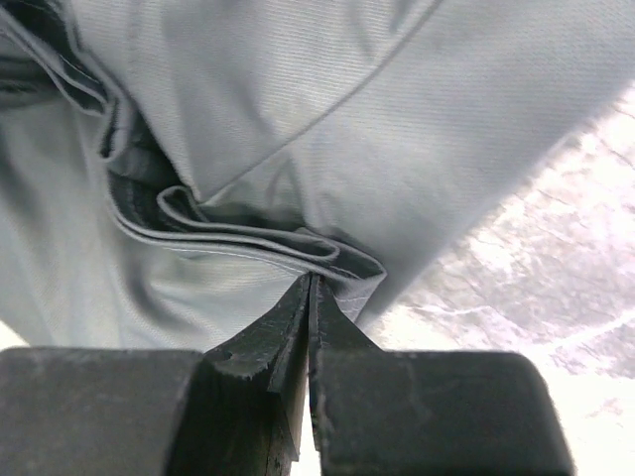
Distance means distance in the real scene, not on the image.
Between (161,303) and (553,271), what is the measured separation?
0.551ft

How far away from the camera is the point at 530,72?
0.378 ft

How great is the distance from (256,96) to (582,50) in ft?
0.324

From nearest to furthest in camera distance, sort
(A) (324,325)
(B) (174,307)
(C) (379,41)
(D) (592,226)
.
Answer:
(A) (324,325) → (C) (379,41) → (D) (592,226) → (B) (174,307)

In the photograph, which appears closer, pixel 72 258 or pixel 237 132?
pixel 237 132

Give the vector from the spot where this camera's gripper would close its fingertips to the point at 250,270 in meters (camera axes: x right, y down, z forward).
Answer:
(-0.026, -0.004, 0.013)

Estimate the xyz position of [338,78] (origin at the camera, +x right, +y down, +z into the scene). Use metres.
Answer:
(0.004, -0.051, 0.125)

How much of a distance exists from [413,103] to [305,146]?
0.038 metres

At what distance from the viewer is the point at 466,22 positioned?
0.373ft

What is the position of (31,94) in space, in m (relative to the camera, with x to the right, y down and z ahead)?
(-0.113, -0.055, 0.149)

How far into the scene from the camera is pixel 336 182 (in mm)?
139

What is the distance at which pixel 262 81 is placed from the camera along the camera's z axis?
0.420 feet

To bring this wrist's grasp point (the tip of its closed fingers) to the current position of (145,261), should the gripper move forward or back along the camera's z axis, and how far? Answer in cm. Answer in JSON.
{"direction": "forward", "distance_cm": 2.4}

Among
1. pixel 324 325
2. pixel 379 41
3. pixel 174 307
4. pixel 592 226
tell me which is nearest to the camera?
pixel 324 325

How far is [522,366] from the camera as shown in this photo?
0.034 meters

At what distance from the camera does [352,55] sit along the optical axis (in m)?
0.122

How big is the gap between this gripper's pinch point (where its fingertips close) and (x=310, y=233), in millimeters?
20

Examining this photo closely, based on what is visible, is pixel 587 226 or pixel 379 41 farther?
pixel 587 226

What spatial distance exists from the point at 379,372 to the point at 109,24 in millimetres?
134

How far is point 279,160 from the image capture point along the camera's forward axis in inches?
5.41

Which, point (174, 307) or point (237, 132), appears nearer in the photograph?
point (237, 132)

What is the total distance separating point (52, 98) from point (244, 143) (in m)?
0.087

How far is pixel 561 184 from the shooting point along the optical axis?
5.44 inches

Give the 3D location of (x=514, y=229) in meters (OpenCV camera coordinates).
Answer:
(0.072, -0.002, 0.149)

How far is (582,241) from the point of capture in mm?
144

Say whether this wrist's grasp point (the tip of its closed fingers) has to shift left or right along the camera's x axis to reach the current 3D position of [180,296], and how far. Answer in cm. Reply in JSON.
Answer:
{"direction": "left", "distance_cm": 6.0}

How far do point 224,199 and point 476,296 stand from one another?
4.33 inches
